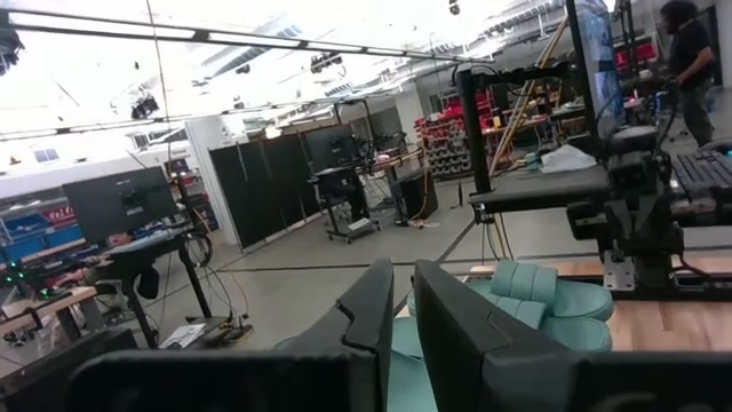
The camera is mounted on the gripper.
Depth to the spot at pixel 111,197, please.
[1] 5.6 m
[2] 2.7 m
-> [2] 2.7 m
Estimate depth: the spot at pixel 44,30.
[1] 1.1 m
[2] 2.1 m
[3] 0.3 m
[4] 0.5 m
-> [2] 2.1 m
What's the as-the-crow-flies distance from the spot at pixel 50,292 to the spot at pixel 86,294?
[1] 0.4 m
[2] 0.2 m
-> [1] 0.4 m
